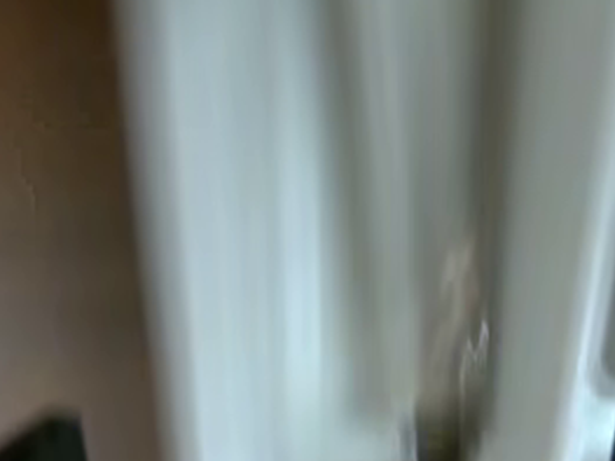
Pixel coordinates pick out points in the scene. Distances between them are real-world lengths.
Measured point to point, point (415, 195) and point (337, 242) are 2.5 centimeters apart.
Point (415, 195) appears at a camera distance of 20.8 centimeters.
The camera is separated from point (17, 455) by 8.2 centimeters.
